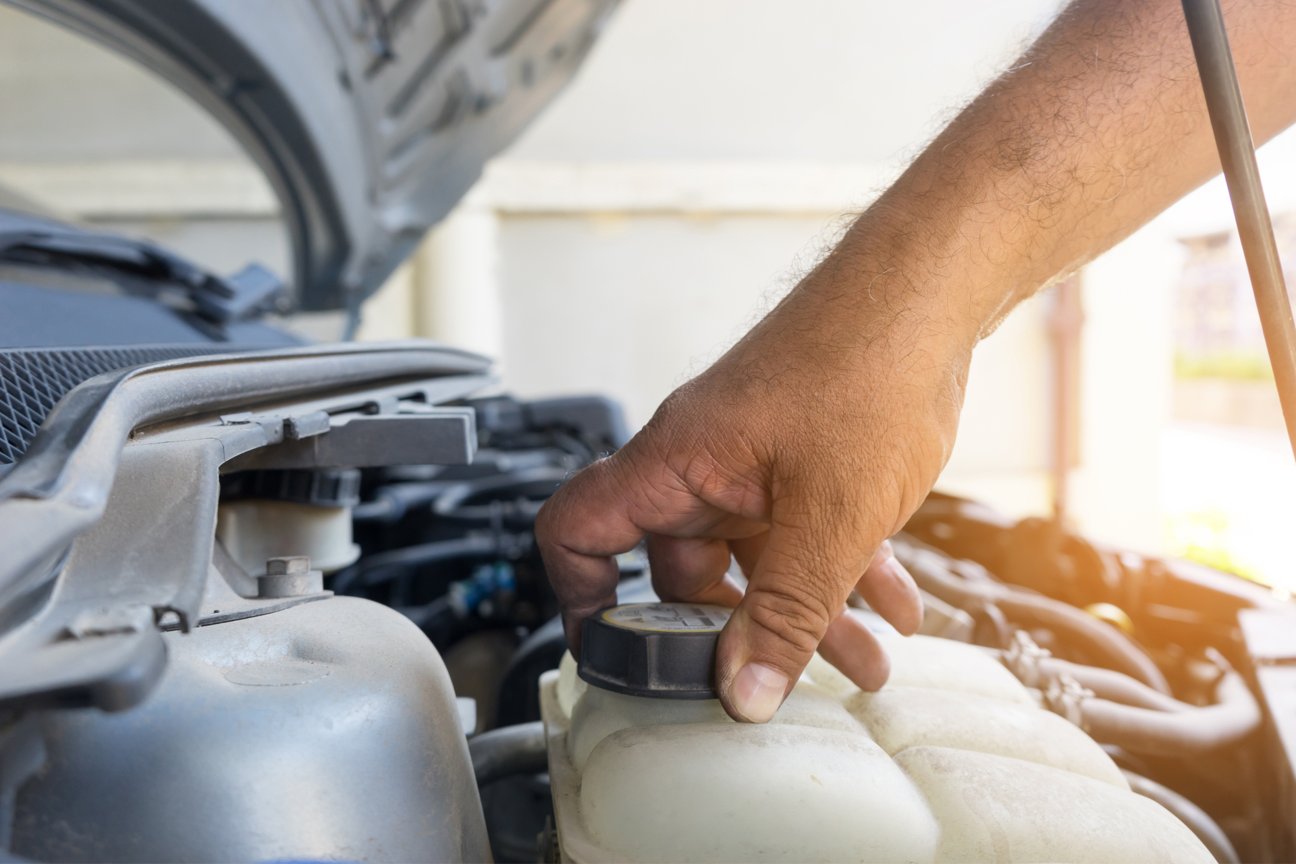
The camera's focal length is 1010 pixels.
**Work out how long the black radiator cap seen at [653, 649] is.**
~51 mm.

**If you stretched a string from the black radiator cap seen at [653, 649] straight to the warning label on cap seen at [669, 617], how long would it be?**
~40 mm.

